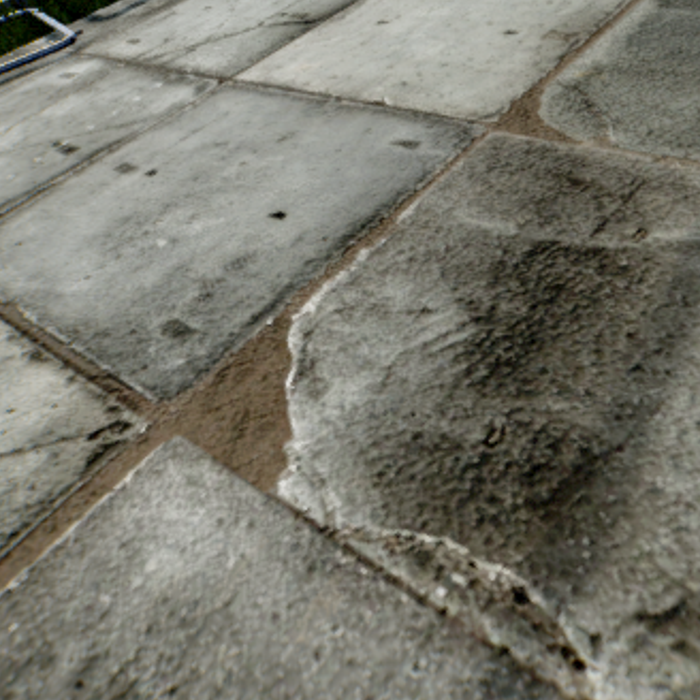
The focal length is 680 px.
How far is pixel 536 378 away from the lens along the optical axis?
79.5 inches

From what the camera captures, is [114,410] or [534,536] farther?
[114,410]

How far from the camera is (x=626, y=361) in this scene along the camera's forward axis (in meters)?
1.96

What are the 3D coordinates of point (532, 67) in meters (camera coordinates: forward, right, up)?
(3.44, 0.98, 1.51)

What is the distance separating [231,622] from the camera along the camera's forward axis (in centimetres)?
178

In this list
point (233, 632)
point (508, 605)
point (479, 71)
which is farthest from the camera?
point (479, 71)

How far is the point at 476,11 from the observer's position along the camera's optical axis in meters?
4.18

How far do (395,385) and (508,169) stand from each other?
4.04 ft

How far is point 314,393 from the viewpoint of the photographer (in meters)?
2.24

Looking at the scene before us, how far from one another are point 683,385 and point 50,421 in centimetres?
206

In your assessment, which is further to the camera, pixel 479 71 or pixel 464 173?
pixel 479 71

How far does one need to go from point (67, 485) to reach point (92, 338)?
700 millimetres

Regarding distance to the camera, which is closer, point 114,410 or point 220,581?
point 220,581

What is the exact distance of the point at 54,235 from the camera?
11.3ft

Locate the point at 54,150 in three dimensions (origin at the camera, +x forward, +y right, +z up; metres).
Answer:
(4.24, -1.76, 1.22)

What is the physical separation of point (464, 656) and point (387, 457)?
580 mm

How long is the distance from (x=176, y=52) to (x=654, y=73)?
11.4ft

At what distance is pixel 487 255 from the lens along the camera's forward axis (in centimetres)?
247

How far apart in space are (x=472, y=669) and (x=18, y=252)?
2.89m

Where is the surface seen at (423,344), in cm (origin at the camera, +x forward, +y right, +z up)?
(225, 25, 2)

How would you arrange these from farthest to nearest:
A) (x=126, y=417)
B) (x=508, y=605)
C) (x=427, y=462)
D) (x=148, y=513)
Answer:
(x=126, y=417)
(x=148, y=513)
(x=427, y=462)
(x=508, y=605)

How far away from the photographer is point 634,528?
5.34 feet

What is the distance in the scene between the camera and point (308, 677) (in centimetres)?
163
